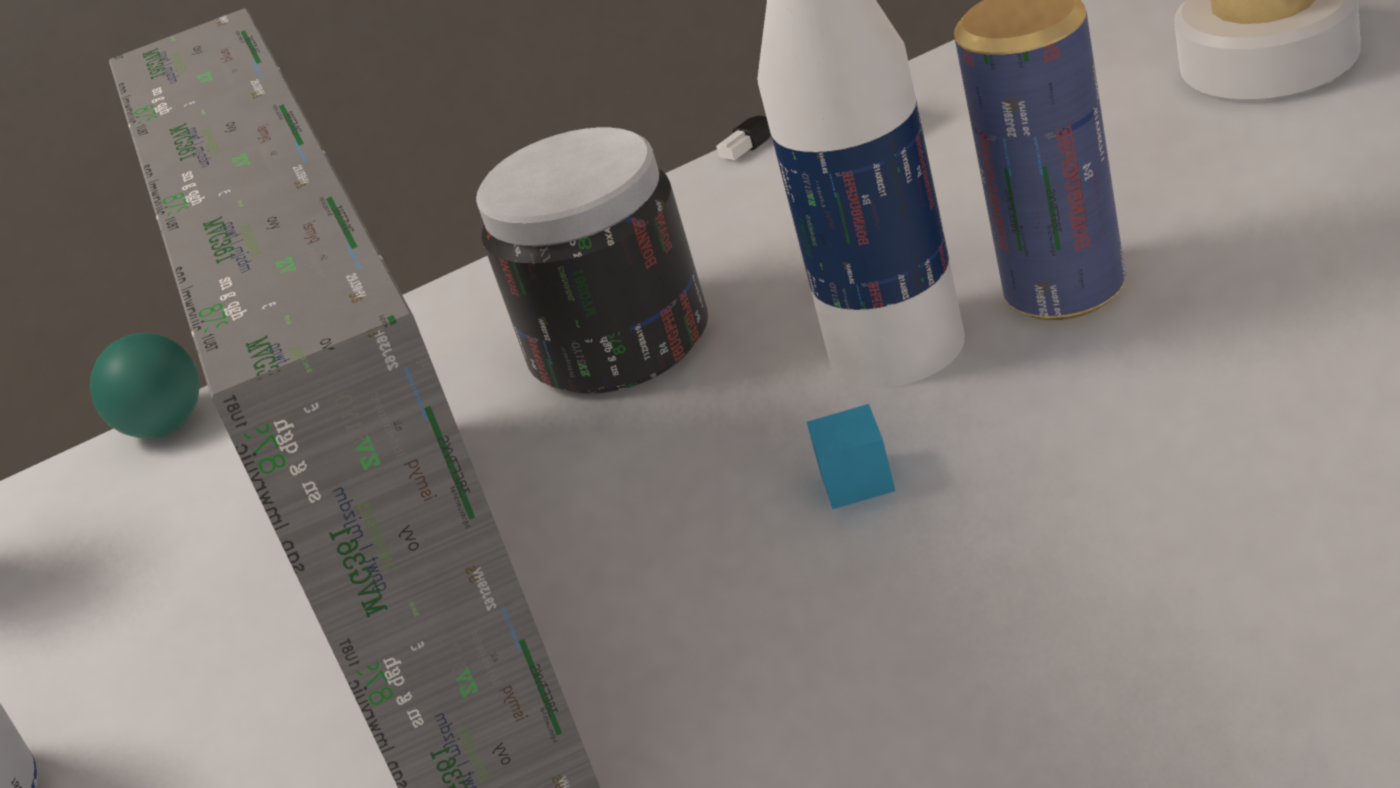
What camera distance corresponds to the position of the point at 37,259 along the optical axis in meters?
1.250

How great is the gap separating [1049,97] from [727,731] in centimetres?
28.3

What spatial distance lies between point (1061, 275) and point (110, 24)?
691 millimetres

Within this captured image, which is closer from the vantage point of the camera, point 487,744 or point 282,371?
point 282,371

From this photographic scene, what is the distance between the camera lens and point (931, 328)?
0.797 m

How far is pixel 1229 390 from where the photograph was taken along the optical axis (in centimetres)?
74.8

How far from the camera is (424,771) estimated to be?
1.926ft

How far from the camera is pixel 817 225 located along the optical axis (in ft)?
2.532

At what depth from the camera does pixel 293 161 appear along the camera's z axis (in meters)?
0.620

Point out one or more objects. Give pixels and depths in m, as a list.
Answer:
- jar [592, 260]: 0.816 m
- can [1042, 154]: 0.768 m

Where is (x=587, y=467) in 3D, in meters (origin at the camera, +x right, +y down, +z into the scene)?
(-0.048, 0.031, 0.815)

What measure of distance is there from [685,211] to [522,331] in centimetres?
16.1

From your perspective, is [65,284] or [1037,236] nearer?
[1037,236]

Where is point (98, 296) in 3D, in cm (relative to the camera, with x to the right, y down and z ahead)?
(-40.4, -6.5, 127.9)

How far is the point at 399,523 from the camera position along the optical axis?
1.783 ft

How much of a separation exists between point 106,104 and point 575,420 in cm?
54.0

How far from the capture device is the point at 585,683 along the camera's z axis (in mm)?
701

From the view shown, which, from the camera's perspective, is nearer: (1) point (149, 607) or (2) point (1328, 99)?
(1) point (149, 607)
